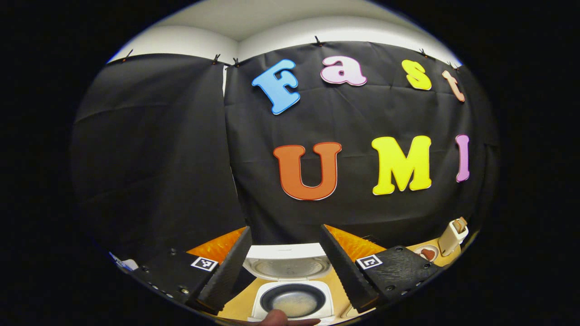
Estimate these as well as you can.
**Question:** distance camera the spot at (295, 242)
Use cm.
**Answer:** 65.0

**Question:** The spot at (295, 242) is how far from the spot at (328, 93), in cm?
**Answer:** 84.9

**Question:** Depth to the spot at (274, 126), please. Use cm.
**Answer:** 67.6

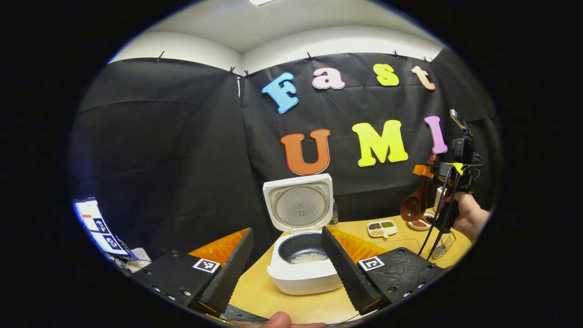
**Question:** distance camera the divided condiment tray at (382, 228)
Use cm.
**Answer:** 52.9

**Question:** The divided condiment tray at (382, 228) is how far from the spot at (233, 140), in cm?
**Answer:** 101.6

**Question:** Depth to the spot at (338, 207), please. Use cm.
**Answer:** 80.2

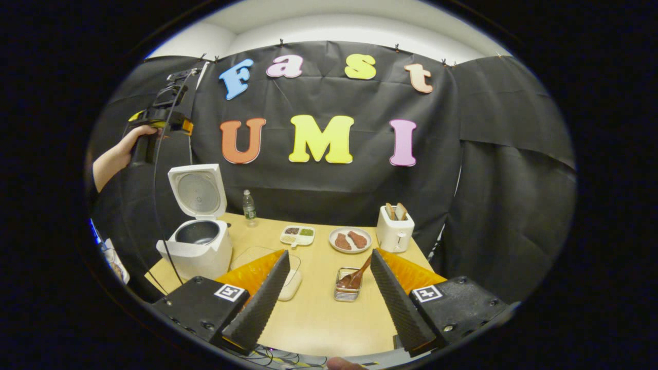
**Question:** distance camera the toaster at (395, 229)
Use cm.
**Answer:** 60.2

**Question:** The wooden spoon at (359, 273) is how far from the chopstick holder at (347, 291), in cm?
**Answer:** 6.9

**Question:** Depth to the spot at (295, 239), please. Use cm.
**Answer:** 72.2

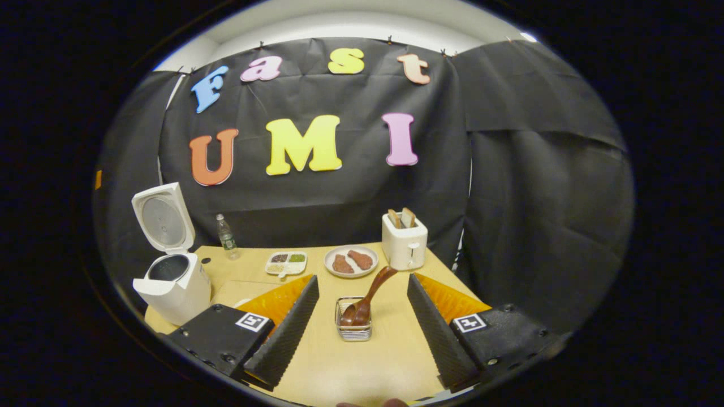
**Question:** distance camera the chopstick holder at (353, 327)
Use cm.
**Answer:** 29.2

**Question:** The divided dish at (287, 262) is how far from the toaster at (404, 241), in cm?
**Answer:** 44.2

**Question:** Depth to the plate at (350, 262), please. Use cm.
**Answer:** 65.1

